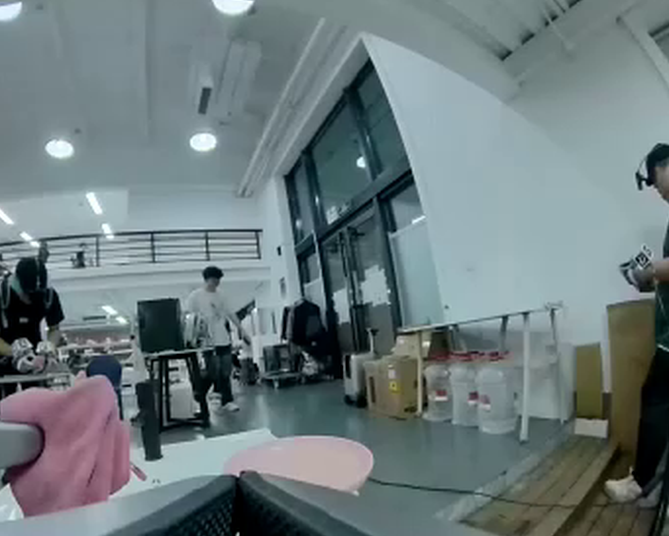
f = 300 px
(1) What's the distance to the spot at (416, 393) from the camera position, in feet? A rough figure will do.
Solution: About 8ft.
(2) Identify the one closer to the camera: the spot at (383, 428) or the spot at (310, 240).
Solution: The spot at (383, 428).
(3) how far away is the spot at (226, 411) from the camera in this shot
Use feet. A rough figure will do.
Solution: About 10ft.
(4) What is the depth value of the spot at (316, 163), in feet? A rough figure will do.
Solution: About 19ft.
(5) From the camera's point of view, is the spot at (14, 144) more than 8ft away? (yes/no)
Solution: Yes.
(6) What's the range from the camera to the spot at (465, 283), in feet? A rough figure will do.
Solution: About 9ft.
